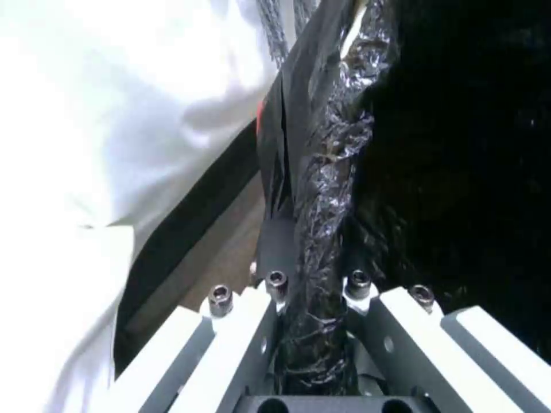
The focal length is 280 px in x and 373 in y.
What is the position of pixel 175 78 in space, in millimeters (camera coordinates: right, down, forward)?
(-61, -58, 165)

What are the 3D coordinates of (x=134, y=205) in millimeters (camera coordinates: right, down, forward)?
(-95, -2, 186)

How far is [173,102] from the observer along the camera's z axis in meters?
0.169

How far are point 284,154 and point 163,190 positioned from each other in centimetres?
10.2

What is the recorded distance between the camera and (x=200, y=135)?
7.54 inches

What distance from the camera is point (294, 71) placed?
13.0 cm

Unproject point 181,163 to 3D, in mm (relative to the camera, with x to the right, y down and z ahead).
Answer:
(-66, -24, 194)

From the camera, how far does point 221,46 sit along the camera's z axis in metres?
0.177

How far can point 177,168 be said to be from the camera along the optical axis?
0.194 meters

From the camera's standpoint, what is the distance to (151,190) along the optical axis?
7.42 inches

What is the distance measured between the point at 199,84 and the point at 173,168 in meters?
0.047

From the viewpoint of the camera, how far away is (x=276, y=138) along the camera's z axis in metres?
0.144

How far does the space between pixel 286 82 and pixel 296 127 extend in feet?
0.074

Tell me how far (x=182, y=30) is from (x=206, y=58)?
0.018 m

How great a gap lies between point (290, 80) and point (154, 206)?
122mm

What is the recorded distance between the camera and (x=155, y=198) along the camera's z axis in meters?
0.195

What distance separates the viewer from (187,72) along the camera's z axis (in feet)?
0.554
